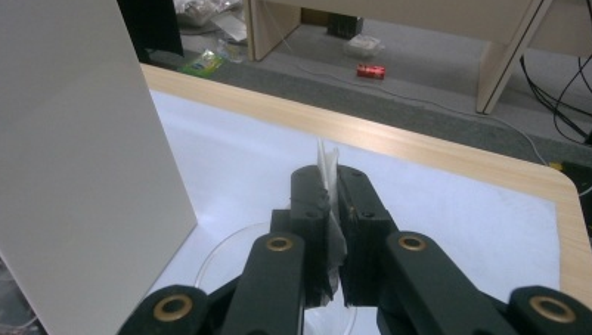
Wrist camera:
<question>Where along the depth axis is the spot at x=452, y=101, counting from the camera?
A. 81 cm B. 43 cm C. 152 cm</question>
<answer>C</answer>
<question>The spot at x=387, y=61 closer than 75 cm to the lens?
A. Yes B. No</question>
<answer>B</answer>
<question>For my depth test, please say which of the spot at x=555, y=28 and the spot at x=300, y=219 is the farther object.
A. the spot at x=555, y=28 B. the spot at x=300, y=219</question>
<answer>A</answer>
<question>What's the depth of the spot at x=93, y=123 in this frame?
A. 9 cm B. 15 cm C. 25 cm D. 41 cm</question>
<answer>B</answer>
